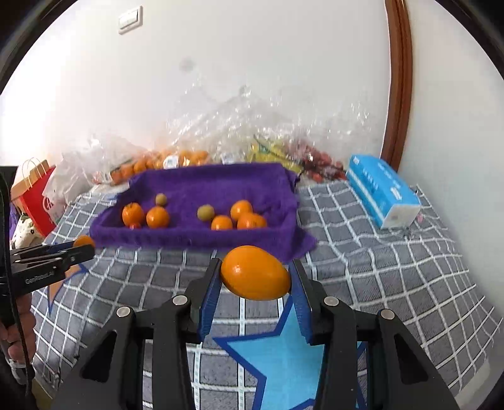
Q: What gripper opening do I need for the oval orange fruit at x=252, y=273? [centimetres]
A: Roughly 2.9 cm.
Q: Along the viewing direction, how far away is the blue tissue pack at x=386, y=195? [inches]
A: Approximately 10.1 in.
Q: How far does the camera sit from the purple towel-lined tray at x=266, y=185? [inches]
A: That's 15.0 in.
